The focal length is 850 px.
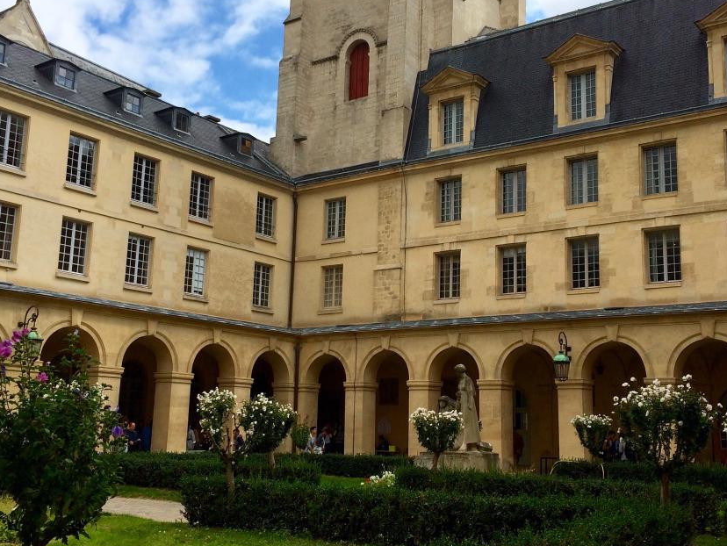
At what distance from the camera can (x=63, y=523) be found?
22.3 feet

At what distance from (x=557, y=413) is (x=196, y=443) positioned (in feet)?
43.9

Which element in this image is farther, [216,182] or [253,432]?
[216,182]

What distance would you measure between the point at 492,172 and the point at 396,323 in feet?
20.8

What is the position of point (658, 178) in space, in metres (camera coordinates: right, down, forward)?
(9.34, -2.98, 26.66)

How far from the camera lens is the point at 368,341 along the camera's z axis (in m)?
31.2

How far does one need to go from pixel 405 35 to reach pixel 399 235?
834cm

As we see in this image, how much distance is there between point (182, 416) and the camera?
2897 centimetres

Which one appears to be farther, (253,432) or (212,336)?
(212,336)

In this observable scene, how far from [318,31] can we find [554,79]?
40.6ft

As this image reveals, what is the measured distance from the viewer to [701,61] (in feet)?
87.5

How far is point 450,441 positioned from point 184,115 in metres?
17.8

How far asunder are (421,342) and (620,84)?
1107cm

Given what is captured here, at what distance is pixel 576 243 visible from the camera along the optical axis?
27928 mm

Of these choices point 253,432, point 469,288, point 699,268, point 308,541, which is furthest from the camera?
point 469,288

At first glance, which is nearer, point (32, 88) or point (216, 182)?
point (32, 88)

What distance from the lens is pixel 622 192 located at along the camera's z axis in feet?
88.3

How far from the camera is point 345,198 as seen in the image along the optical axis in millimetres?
33407

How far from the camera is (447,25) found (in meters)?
35.4

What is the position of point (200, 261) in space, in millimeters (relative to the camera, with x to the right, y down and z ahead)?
(-5859, -430, 30831)

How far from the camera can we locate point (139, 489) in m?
20.6

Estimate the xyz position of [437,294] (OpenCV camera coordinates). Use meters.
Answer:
(2.66, 0.77, 30.48)

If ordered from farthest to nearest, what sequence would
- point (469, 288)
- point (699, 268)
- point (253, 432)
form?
point (469, 288) → point (699, 268) → point (253, 432)
